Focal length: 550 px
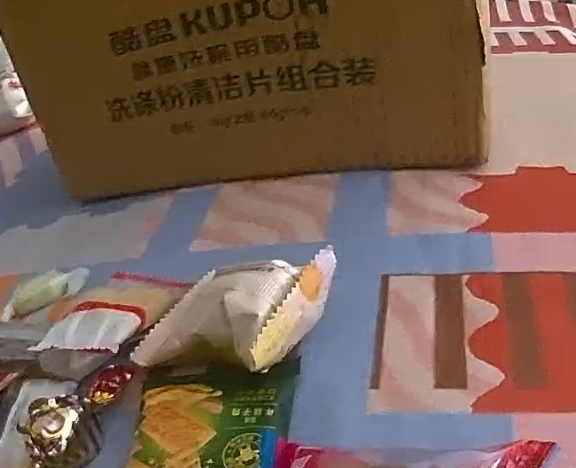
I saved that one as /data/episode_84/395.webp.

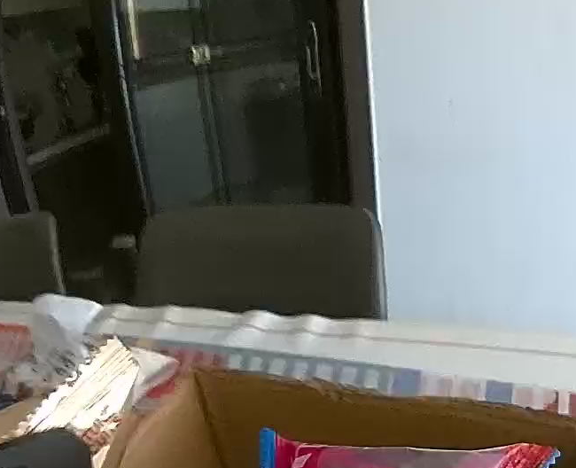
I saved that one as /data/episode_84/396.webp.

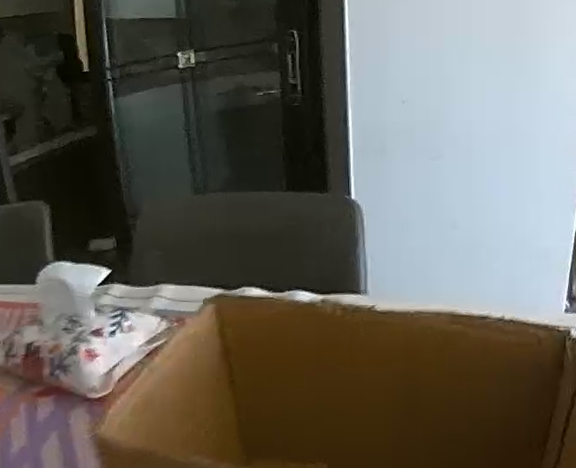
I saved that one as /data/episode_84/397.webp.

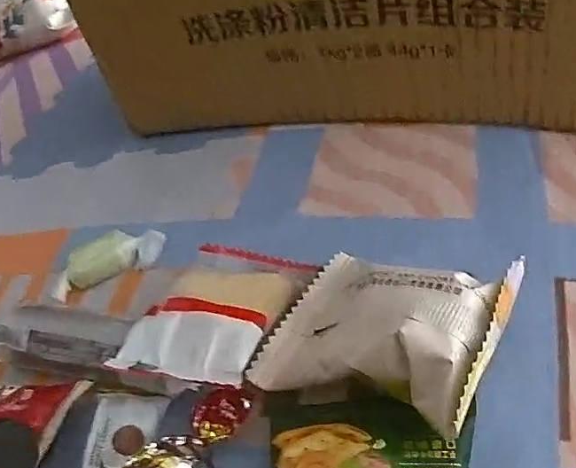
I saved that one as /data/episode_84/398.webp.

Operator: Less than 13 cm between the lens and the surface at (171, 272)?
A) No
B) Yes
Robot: A) No
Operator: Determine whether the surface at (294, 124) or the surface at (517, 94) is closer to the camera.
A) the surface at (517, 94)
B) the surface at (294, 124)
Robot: A) the surface at (517, 94)
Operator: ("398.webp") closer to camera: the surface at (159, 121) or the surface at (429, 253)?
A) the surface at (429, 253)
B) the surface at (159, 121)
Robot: A) the surface at (429, 253)
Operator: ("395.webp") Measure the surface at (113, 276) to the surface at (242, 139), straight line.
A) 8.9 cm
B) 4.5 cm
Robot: A) 8.9 cm
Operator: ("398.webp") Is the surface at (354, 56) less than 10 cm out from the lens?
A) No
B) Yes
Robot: A) No
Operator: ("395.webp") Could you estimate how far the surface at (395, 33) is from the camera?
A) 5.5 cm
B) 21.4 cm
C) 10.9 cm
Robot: B) 21.4 cm
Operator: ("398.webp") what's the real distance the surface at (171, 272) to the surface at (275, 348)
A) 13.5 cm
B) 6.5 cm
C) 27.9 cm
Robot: B) 6.5 cm
